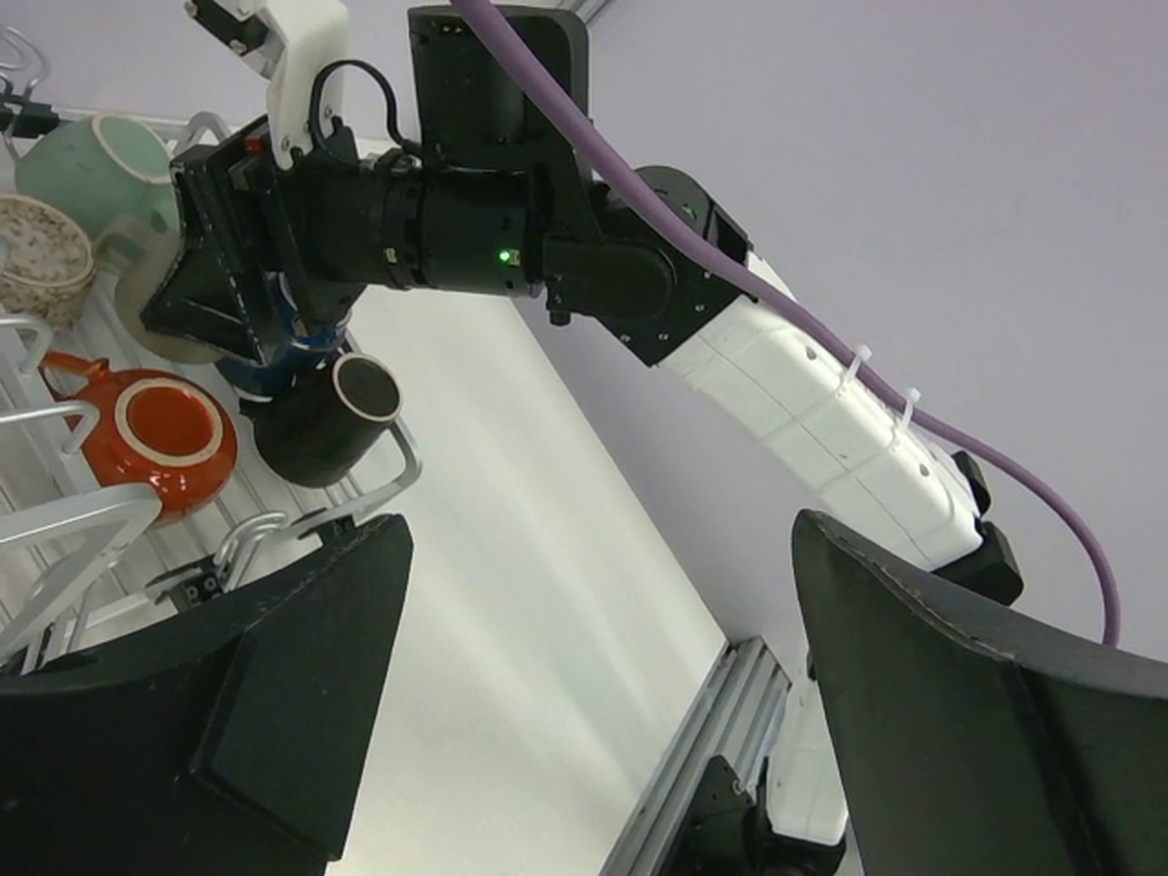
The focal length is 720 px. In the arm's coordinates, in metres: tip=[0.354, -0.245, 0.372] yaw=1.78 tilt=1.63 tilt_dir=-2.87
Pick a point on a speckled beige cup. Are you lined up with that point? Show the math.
Speckled beige cup: at (46, 278)
Where the gripper would land, going straight down: (73, 861)
Error right in the picture ≈ -0.152 m
Error up in the picture ≈ 0.221 m
Picture right, in the arm's axes = (cos(yaw), sin(yaw)) = (cos(1.78), sin(1.78)) = (-0.208, 0.978)
Picture up, in the arm's axes = (-sin(yaw), cos(yaw)) = (-0.978, -0.208)
Move = error right × picture right + error up × picture up = -0.152 × (-0.208, 0.978) + 0.221 × (-0.978, -0.208) = (-0.185, -0.195) m
New position = tip + move = (0.354, -0.245) + (-0.185, -0.195) = (0.169, -0.440) m
Distance to move = √((-0.185)² + (-0.195)²) = 0.269 m
Lined up (within 0.02 m)? 0.269 ≥ 0.02, so no
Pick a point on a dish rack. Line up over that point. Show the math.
Dish rack: at (92, 575)
Where the gripper would land, going straight down: (73, 861)
Error right in the picture ≈ -0.066 m (measured parallel to the ground, though from here the point appears right of the landing spot)
Error up in the picture ≈ 0.039 m
Picture right, in the arm's axes = (cos(yaw), sin(yaw)) = (cos(1.78), sin(1.78)) = (-0.208, 0.978)
Picture up, in the arm's axes = (-sin(yaw), cos(yaw)) = (-0.978, -0.208)
Move = error right × picture right + error up × picture up = -0.066 × (-0.208, 0.978) + 0.039 × (-0.978, -0.208) = (-0.024, -0.073) m
New position = tip + move = (0.354, -0.245) + (-0.024, -0.073) = (0.330, -0.318) m
Distance to move = √((-0.024)² + (-0.073)²) = 0.077 m
Lined up to begin with (within 0.02 m)? 0.077 ≥ 0.02, so no
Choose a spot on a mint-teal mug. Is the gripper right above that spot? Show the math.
Mint-teal mug: at (99, 168)
Where the gripper would land, going straight down: (73, 861)
Error right in the picture ≈ -0.168 m (measured parallel to the ground, though from here the point appears right of the landing spot)
Error up in the picture ≈ 0.295 m
Picture right, in the arm's axes = (cos(yaw), sin(yaw)) = (cos(1.78), sin(1.78)) = (-0.208, 0.978)
Picture up, in the arm's axes = (-sin(yaw), cos(yaw)) = (-0.978, -0.208)
Move = error right × picture right + error up × picture up = -0.168 × (-0.208, 0.978) + 0.295 × (-0.978, -0.208) = (-0.254, -0.226) m
New position = tip + move = (0.354, -0.245) + (-0.254, -0.226) = (0.100, -0.471) m
Distance to move = √((-0.254)² + (-0.226)²) = 0.340 m
Lined up (within 0.02 m)? 0.340 ≥ 0.02, so no
